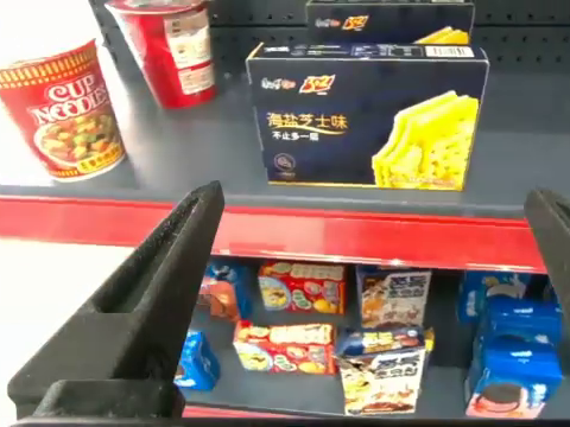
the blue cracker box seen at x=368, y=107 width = 4.1 in
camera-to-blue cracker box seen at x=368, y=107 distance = 10.7 in
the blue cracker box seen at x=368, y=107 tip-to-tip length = 6.2 in
